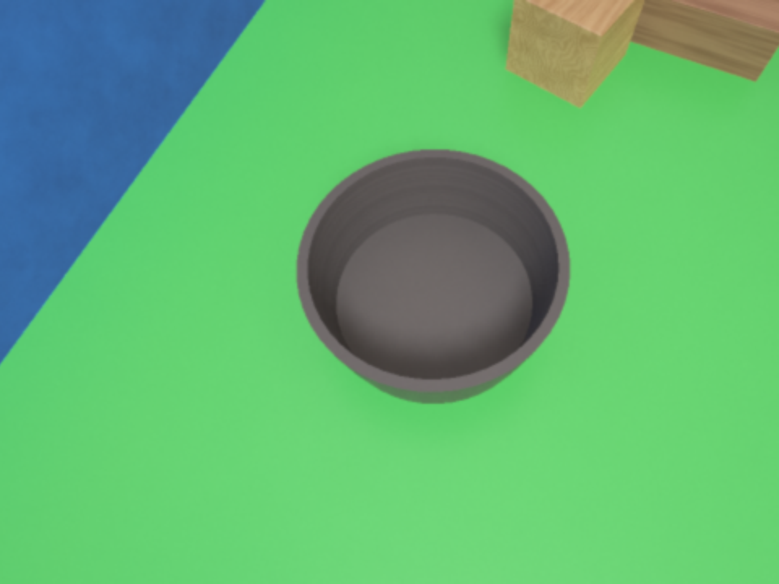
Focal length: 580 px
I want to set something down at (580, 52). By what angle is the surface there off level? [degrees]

90

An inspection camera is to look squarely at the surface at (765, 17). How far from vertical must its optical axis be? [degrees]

1

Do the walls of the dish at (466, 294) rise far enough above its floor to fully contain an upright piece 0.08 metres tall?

no

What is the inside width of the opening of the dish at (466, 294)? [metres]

0.11

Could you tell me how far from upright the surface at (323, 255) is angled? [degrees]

8

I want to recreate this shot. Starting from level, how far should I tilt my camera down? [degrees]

64

